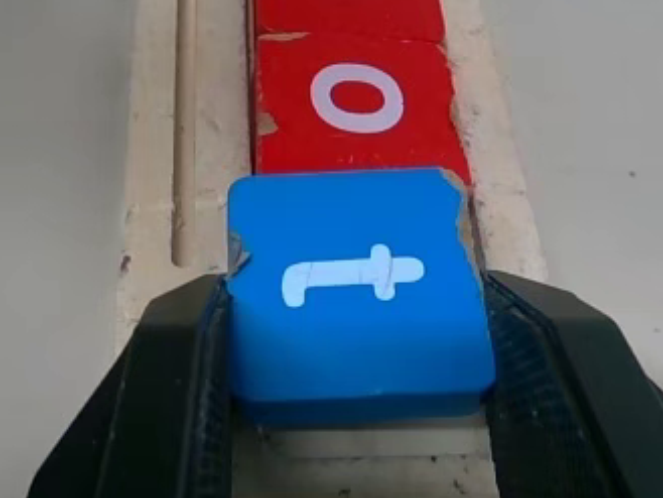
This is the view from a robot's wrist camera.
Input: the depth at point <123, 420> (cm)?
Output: roughly 6.8 centimeters
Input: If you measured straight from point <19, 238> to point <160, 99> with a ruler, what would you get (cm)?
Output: roughly 3.0 centimeters
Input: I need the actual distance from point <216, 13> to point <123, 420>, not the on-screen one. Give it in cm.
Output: roughly 8.4 centimeters
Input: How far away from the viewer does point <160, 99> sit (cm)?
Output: roughly 12.2 centimeters
